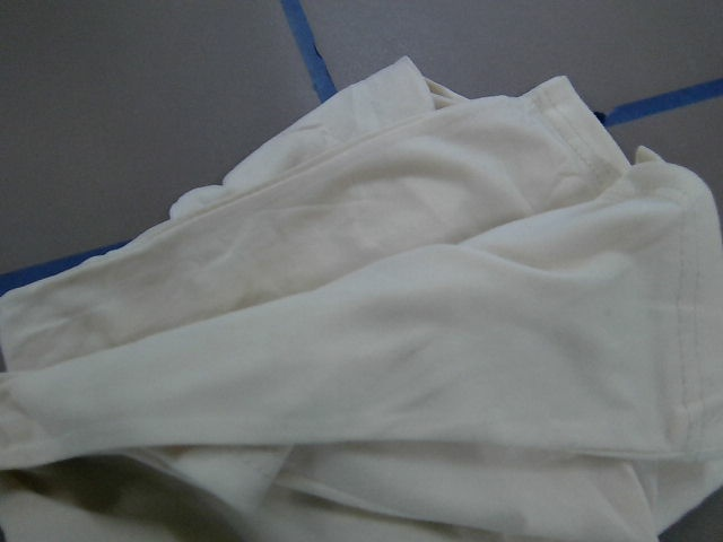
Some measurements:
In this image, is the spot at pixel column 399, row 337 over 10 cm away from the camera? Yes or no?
yes
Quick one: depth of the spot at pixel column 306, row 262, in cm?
22.3 cm
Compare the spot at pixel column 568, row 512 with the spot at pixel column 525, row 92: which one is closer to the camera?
the spot at pixel column 568, row 512
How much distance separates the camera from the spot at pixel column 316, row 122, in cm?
24.0 cm
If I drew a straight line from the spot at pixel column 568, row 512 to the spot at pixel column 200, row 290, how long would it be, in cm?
16.6 cm
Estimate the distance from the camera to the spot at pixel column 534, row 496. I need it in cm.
19.4 cm
